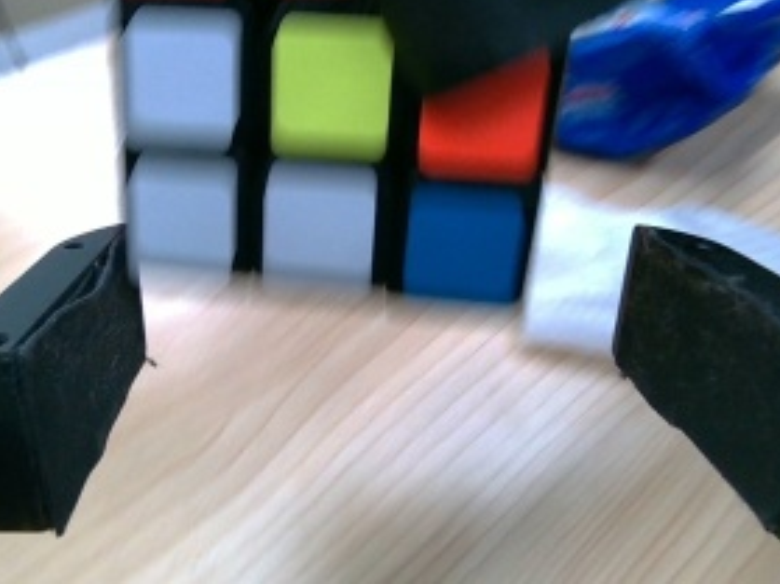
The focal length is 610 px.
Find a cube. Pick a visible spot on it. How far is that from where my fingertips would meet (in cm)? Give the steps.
Where the fingertips would meet: pixel (371, 259), depth ≈ 11.2 cm
Cube: pixel (328, 141), depth ≈ 8.7 cm
Ahead = object depth - fingertip depth = 8.7 - 11.2 = -2.5 cm
Right of the fingertips ≈ -0.8 cm
Down from the fingertips ≈ -1.7 cm
Straight-line distance = sqrt(ahead^2 + right^2 + down^2) = sqrt((-2.5)^2 + (-0.8)^2 + (-1.7)^2) = 3.1 cm
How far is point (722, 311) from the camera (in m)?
0.08
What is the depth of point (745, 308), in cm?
7.4
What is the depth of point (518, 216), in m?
0.09
